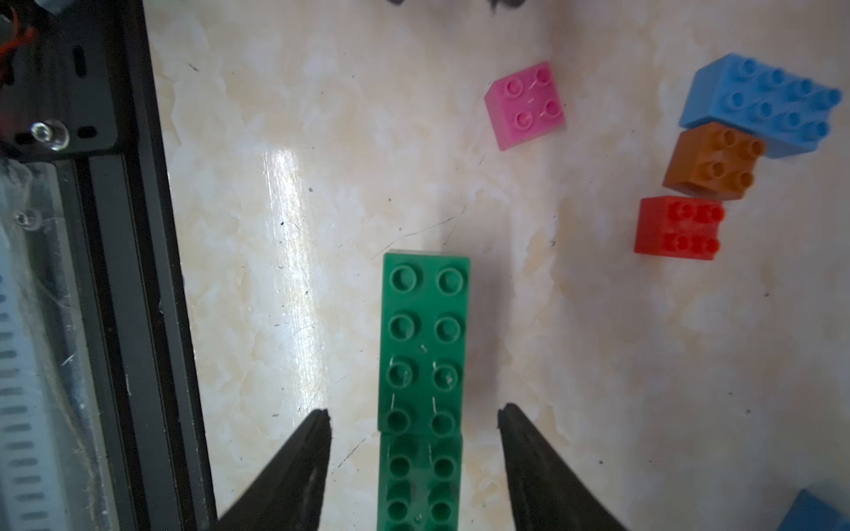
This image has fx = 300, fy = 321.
the small square pink plastic brick camera distance (inches) = 6.2
the small square pink plastic brick left-right relation to gripper = right
wrist-cam vertical offset from the gripper axis to the small square pink plastic brick (inches) = up by 3.4
